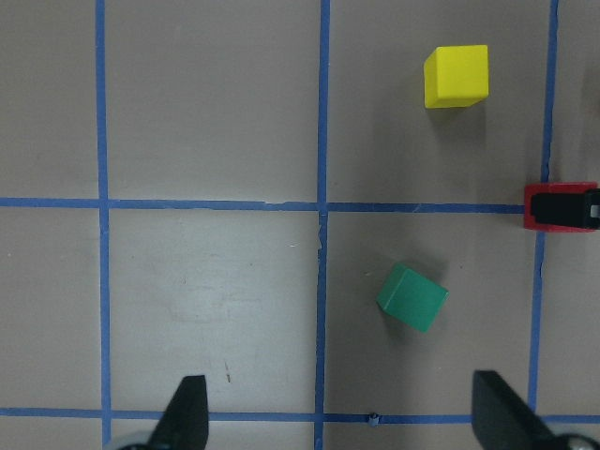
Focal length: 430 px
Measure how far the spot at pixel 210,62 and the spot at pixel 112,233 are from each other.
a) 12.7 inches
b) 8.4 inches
b
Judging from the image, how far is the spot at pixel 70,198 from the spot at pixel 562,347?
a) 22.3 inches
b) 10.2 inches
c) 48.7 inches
a
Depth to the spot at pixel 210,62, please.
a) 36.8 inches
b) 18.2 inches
b
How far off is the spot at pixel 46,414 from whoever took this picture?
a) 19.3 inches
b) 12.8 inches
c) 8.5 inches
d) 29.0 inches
a
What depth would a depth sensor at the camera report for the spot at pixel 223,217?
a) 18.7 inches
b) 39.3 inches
a
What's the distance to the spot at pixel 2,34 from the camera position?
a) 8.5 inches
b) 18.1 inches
b
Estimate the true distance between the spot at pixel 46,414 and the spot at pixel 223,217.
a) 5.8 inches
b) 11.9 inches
b
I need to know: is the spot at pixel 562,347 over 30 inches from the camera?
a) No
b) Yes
a
